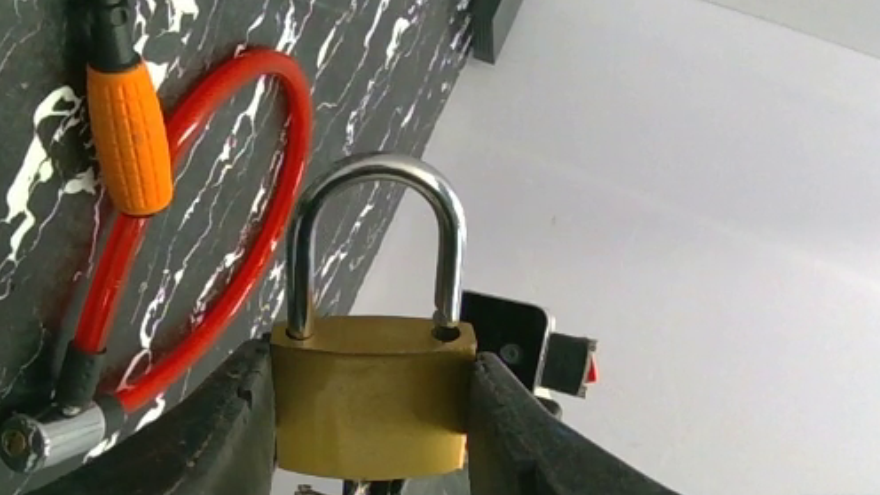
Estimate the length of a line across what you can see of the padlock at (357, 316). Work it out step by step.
True size ≈ 3.1 cm
Edges: (288, 316), (458, 316)
Size in the image = 458 − 288 = 170 px
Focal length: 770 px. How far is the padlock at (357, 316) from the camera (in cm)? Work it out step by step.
Distance = focal length × true size ÷ size in the image = 770 × 3.1 ÷ 170 = 14.0 cm
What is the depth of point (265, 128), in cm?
43.3
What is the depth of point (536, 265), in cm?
80.1
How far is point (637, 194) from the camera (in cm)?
80.4
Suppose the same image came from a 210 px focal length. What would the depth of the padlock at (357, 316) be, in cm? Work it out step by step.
Distance = focal length × true size ÷ size in the image = 210 × 3.1 ÷ 170 = 3.8 cm
